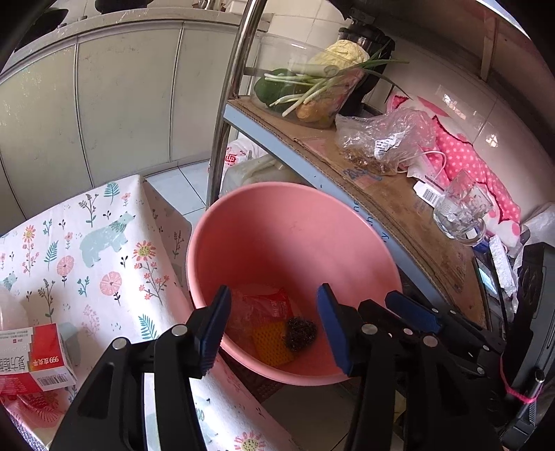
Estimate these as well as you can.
[INFO] distance camera to the surface at (447, 210): 244 mm
[INFO] the surface at (420, 273) z distance from camera: 227 mm
[INFO] depth of the surface at (185, 250): 300 mm
[INFO] relative depth the surface at (204, 70) wrt the surface at (325, 122): 274 mm
[INFO] the surface at (235, 88) depth: 369 mm
[INFO] the surface at (388, 178) depth: 306 mm
